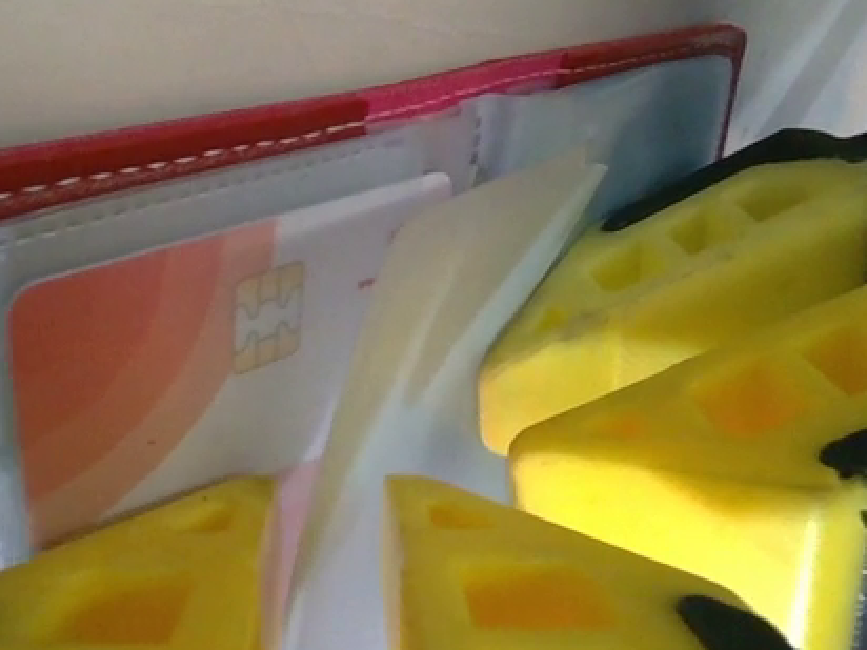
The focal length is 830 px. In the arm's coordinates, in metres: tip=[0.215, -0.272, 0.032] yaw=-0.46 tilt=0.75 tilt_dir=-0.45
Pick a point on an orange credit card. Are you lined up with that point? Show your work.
Orange credit card: pixel (137, 337)
Going straight down, the gripper lands at: (285, 481)
Gap right in the picture: about -0.017 m
Gap up in the picture: about 0.028 m
Picture right, in the arm's axes = (cos(yaw), sin(yaw)) = (cos(-0.46), sin(-0.46)) = (0.896, -0.444)
Picture up, in the arm's axes = (-sin(yaw), cos(yaw)) = (0.444, 0.896)
Move = gap right * picture right + gap up * picture up = -0.017 * (0.896, -0.444) + 0.028 * (0.444, 0.896) = (-0.003, 0.033) m
New position = tip + move = (0.215, -0.272) + (-0.003, 0.033) = (0.212, -0.239) m
Distance to move = sqrt((-0.003)^2 + 0.033^2) = 0.033 m
Lined up (within 0.02 m)? 0.033 >= 0.02, so no
